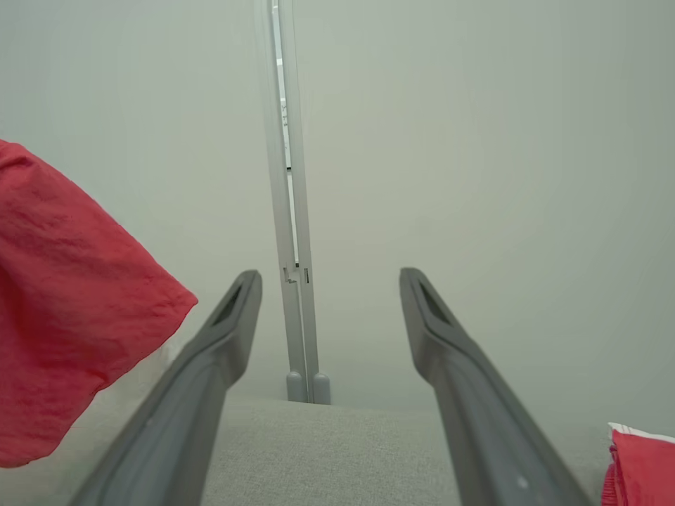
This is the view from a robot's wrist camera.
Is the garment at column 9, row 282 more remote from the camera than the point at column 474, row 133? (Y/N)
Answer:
N
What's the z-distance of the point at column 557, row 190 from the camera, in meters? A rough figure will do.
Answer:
Close to 0.68 meters.
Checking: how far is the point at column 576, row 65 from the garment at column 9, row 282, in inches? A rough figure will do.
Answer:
Somewhere around 34 inches.
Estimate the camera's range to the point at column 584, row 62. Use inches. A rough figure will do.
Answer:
The point at column 584, row 62 sits about 25 inches away.
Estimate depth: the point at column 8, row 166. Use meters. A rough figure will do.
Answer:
Around 0.25 meters.
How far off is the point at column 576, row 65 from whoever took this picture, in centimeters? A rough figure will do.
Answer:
About 64 centimeters.
